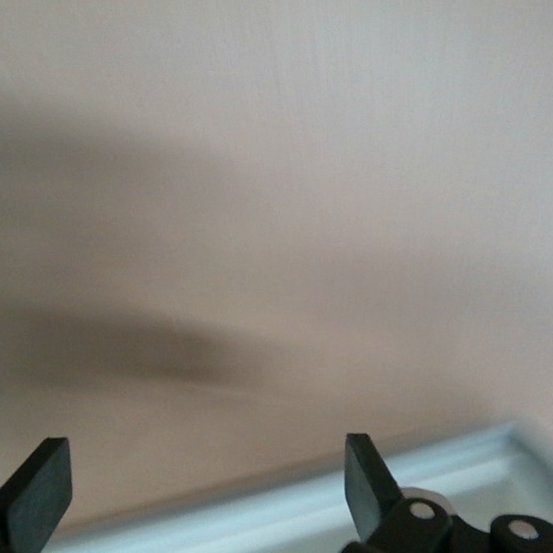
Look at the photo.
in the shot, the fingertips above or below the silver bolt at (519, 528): above
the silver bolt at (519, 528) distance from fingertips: 3.8 in
